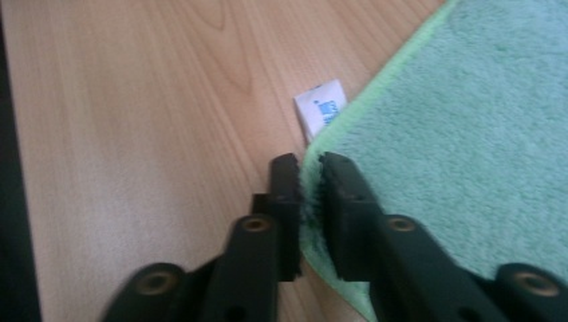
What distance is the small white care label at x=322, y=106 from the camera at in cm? Somewhere near 12.8 centimetres.
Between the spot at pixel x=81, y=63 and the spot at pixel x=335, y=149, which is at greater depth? The spot at pixel x=81, y=63 is further.
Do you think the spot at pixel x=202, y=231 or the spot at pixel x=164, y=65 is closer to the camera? It's the spot at pixel x=202, y=231.
